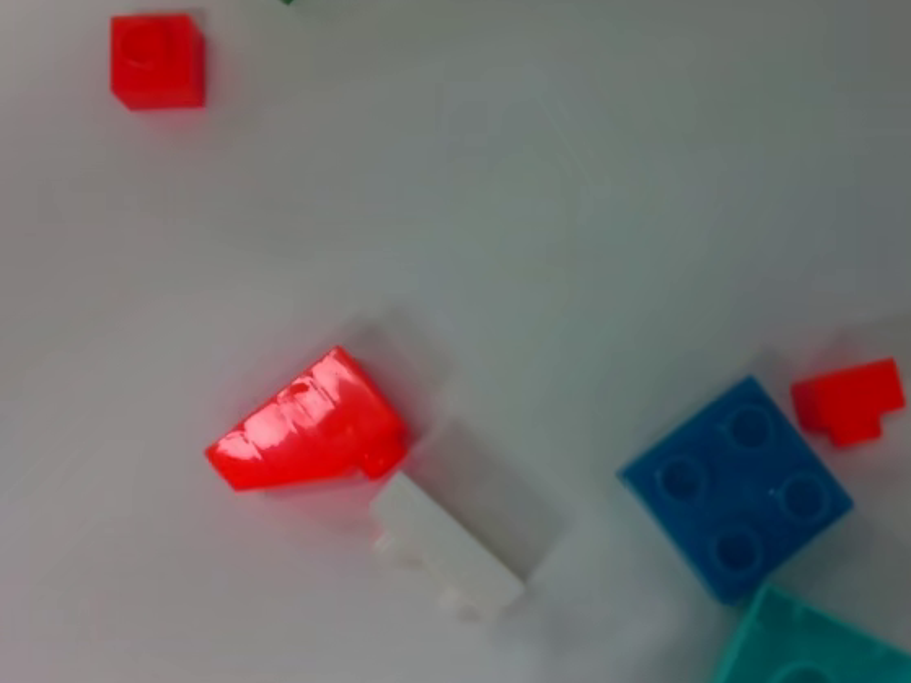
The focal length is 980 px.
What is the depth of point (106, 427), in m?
0.20
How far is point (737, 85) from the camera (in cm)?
20.2
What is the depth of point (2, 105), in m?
0.20
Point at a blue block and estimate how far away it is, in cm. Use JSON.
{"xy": [734, 484], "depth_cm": 18.4}
